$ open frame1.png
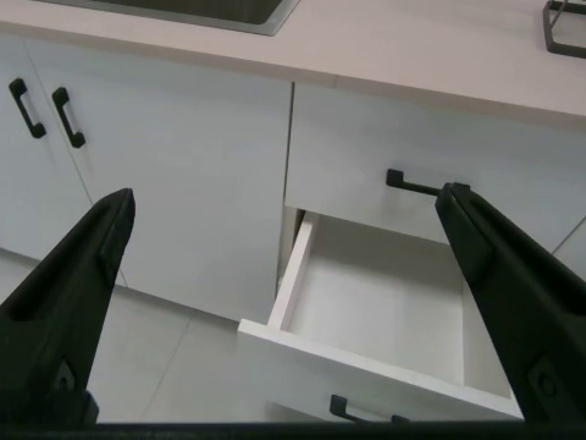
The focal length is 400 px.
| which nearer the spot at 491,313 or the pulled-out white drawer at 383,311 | The spot at 491,313 |
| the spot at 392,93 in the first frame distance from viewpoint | 45 cm |
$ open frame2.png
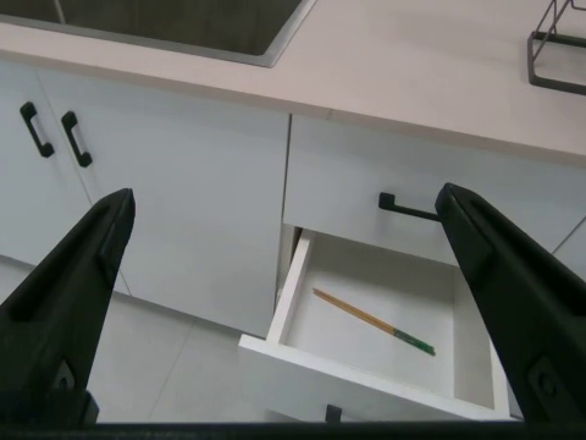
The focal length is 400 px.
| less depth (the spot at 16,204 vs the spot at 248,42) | The spot at 248,42 |
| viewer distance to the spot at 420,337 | 74 cm |
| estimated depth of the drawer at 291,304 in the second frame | 62 cm |
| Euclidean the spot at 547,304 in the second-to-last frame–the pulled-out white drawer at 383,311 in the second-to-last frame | 66 cm |
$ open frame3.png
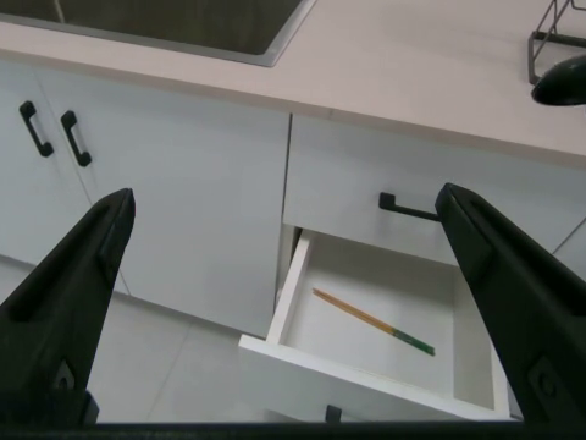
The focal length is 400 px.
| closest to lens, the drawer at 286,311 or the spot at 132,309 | The drawer at 286,311 |
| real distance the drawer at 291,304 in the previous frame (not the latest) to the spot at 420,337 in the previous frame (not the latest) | 28 cm |
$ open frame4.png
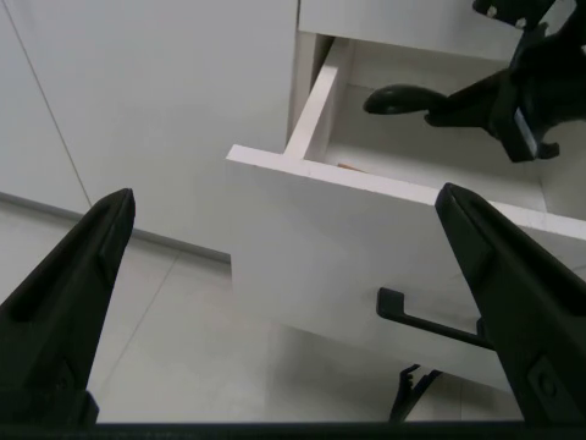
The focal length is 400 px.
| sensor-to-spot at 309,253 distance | 34 cm |
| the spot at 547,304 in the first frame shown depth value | 9 cm |
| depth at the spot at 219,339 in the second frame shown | 105 cm |
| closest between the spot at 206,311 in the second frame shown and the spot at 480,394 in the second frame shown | The spot at 480,394 in the second frame shown |
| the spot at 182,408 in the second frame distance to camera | 94 cm |
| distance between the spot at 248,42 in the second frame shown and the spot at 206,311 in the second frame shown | 60 cm |
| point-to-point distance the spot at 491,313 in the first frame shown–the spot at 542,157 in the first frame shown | 45 cm |
